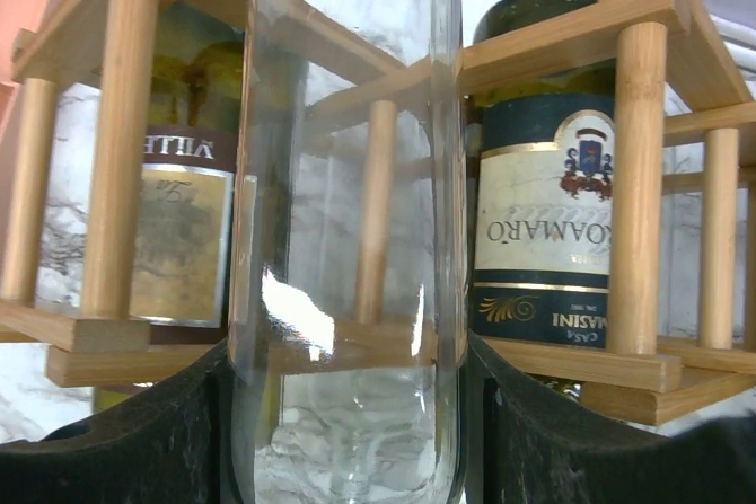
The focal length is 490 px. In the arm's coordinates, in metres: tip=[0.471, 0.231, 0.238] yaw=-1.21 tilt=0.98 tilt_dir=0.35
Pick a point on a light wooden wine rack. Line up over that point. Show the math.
Light wooden wine rack: at (656, 377)
Going straight down, the gripper lands at: (357, 335)
Error right in the picture ≈ 0.078 m
Error up in the picture ≈ -0.011 m
Picture right, in the arm's axes = (cos(yaw), sin(yaw)) = (cos(-1.21), sin(-1.21)) = (0.353, -0.936)
Picture up, in the arm's axes = (-sin(yaw), cos(yaw)) = (0.936, 0.353)
Move = error right × picture right + error up × picture up = 0.078 × (0.353, -0.936) + (-0.011) × (0.936, 0.353) = (0.017, -0.077) m
Target = tip + move = (0.471, 0.231) + (0.017, -0.077) = (0.488, 0.154) m
Distance to move = √(0.017² + (-0.077)²) = 0.079 m
Lined up before moving (within 0.02 m)? 0.079 ≥ 0.02, so no
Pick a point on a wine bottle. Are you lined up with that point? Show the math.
Wine bottle: at (181, 265)
Going straight down, the gripper lands at: (357, 335)
Error right in the picture ≈ -0.064 m
Error up in the picture ≈ 0.025 m
Picture right, in the arm's axes = (cos(yaw), sin(yaw)) = (cos(-1.21), sin(-1.21)) = (0.353, -0.936)
Picture up, in the arm's axes = (-sin(yaw), cos(yaw)) = (0.936, 0.353)
Move = error right × picture right + error up × picture up = -0.064 × (0.353, -0.936) + 0.025 × (0.936, 0.353) = (0.001, 0.069) m
Target = tip + move = (0.471, 0.231) + (0.001, 0.069) = (0.472, 0.300) m
Distance to move = √(0.001² + 0.069²) = 0.069 m
Lined up (within 0.02 m)? 0.069 ≥ 0.02, so no
